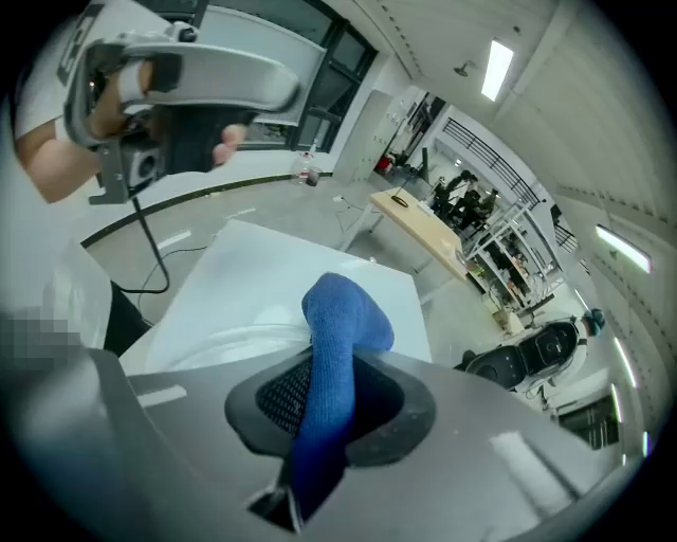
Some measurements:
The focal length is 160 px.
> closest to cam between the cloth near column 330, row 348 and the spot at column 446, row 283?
Depth-wise, of the cloth near column 330, row 348 and the spot at column 446, row 283, the nearer is the cloth near column 330, row 348.
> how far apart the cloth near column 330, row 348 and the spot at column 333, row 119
Taking depth into account, the cloth near column 330, row 348 and the spot at column 333, row 119 are 3.29 metres apart.
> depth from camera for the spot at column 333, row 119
The spot at column 333, row 119 appears at a camera distance of 2.15 metres.
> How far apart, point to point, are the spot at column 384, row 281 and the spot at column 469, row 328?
From the spot at column 384, row 281 to the spot at column 469, row 328 it is 2.73 metres.
